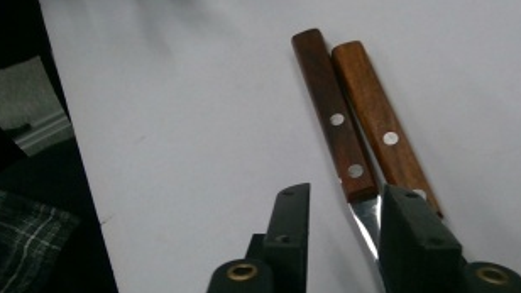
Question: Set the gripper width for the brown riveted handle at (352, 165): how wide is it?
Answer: Something like 0.013 metres.

